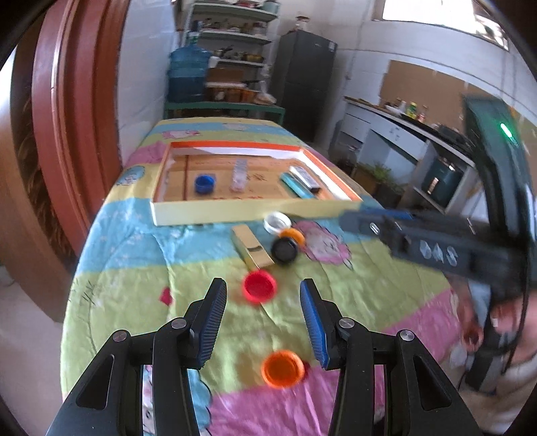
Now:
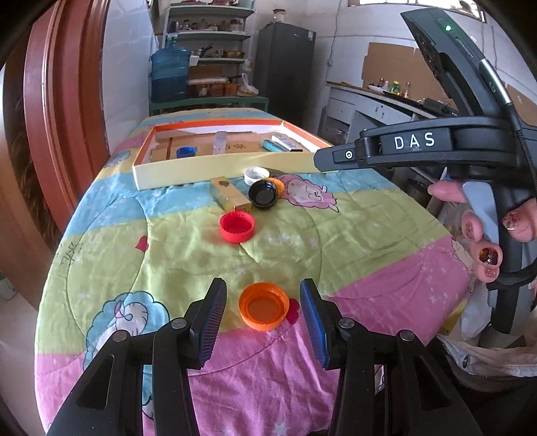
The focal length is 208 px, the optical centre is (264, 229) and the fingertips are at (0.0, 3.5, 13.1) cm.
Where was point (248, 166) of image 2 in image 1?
[269, 211]
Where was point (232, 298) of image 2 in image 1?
[253, 358]
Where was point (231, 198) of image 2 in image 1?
[253, 253]
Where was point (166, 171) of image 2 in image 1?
[186, 211]
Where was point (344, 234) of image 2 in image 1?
[355, 295]
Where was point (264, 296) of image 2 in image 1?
[282, 361]
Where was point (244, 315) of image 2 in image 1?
[264, 376]
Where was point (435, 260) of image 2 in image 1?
[431, 318]
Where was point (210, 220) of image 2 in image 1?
[232, 276]
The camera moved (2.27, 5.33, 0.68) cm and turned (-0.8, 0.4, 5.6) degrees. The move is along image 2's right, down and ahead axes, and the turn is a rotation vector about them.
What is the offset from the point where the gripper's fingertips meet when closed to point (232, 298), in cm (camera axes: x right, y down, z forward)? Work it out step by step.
Same point in image 1: (253, 358)
Lens distortion: too large to triangulate
Estimated depth: about 13.3 cm
Right of the camera: about -2.2 cm
Down from the camera: about 4.6 cm
Offset = (right, down, depth) - fingertips = (-2.2, 4.6, 13.3) - (0.0, 3.5, 13.1) = (-2.2, 1.1, 0.2) cm
Between the fingers? maybe
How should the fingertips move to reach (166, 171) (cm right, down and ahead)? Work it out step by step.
Same point in image 1: (186, 211)
Lens distortion: too large to triangulate
Estimated depth: about 21.7 cm
Right of the camera: about -11.5 cm
Down from the camera: about -6.9 cm
Offset = (right, down, depth) - fingertips = (-11.5, -6.9, 21.7) - (0.0, 3.5, 13.1) = (-11.5, -10.4, 8.6) cm
Between the fingers? no
